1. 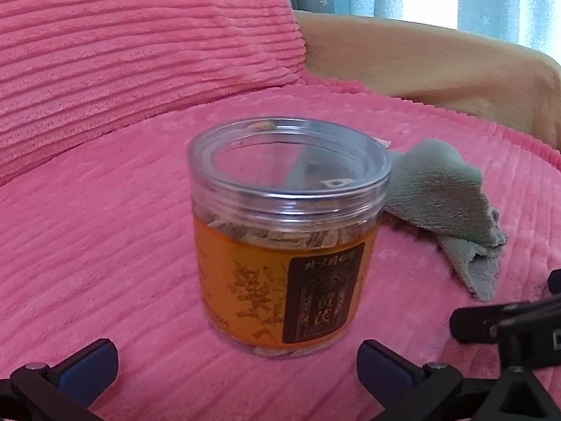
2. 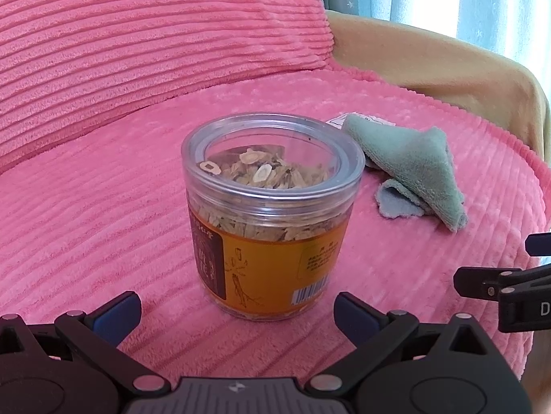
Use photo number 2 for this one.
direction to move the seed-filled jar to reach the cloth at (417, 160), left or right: right
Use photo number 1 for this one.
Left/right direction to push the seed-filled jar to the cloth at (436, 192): right.
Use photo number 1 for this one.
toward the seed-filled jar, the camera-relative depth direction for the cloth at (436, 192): closer
